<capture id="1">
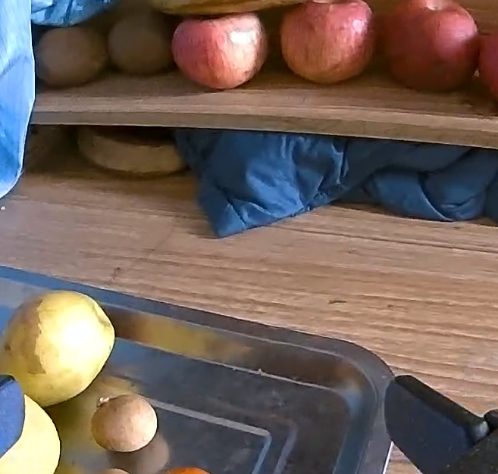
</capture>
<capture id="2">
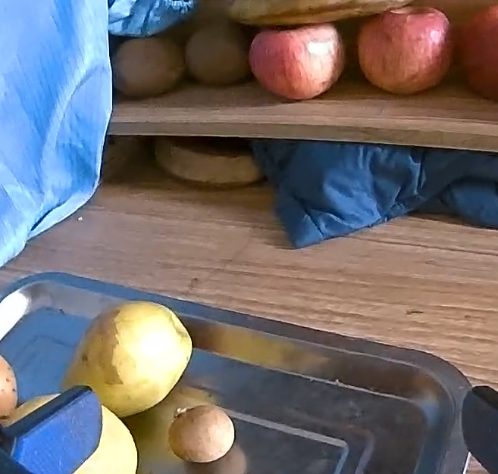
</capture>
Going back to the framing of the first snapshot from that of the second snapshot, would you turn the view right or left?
right
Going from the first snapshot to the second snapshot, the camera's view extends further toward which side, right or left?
left
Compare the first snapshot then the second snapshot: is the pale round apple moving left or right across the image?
right
